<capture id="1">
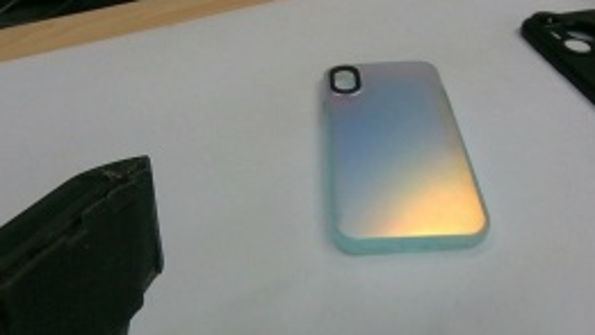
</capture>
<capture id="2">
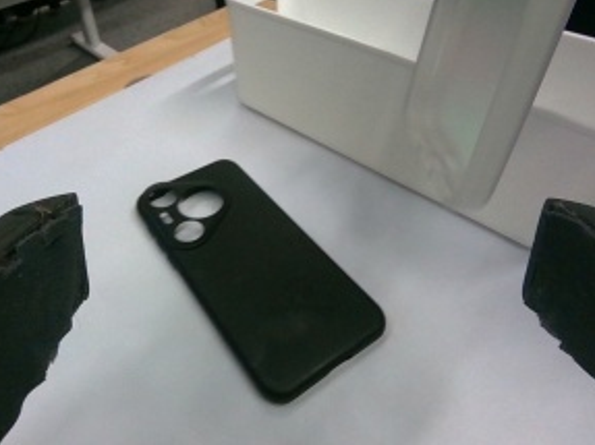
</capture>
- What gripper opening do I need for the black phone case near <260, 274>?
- 7.6 cm
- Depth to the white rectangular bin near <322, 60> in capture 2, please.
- 29.3 cm
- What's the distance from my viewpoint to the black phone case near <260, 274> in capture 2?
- 25.3 cm
